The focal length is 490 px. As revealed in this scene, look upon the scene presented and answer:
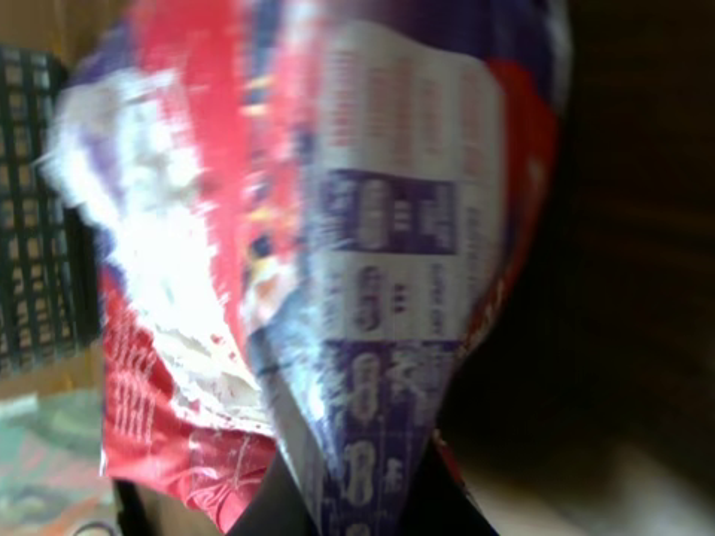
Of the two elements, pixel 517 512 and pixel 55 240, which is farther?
pixel 55 240

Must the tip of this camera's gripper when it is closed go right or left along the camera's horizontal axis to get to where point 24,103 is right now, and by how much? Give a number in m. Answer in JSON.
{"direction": "left", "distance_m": 0.319}

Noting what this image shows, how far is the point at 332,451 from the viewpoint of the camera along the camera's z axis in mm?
61

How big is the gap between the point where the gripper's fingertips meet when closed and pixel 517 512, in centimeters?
4.2

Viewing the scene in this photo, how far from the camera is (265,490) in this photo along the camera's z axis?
64 millimetres

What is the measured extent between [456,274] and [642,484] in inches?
2.00

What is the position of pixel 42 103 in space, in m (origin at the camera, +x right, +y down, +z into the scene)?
(-0.311, -0.163, 0.463)

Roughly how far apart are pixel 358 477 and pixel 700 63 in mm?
73

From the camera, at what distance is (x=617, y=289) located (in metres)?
0.081

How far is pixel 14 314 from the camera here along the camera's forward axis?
500 mm

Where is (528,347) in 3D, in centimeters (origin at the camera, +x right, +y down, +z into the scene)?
(3.4, 1.6, 9.7)

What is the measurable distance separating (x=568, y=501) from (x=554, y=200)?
57 millimetres

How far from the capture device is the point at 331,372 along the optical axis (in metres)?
0.062

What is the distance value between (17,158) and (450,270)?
53.4 cm

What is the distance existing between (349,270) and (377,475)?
0.087 feet

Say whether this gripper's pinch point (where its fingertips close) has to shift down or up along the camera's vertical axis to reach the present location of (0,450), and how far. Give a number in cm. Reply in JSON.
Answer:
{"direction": "down", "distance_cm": 30.8}

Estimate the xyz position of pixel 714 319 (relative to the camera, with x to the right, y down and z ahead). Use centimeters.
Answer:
(5.1, 0.7, 7.0)

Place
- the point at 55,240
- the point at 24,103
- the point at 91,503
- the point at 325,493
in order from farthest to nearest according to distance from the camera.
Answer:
the point at 91,503, the point at 55,240, the point at 24,103, the point at 325,493

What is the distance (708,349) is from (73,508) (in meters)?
1.197

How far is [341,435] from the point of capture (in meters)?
0.061

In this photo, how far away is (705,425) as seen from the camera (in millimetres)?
72

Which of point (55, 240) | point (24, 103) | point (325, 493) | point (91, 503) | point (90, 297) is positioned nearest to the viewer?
point (325, 493)

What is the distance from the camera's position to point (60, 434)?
937mm

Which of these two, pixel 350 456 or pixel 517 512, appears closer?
pixel 350 456

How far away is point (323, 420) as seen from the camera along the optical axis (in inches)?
2.43

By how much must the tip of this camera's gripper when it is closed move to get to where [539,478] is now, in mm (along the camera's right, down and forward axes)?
(40, 8, 3)

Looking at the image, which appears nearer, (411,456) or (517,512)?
(411,456)
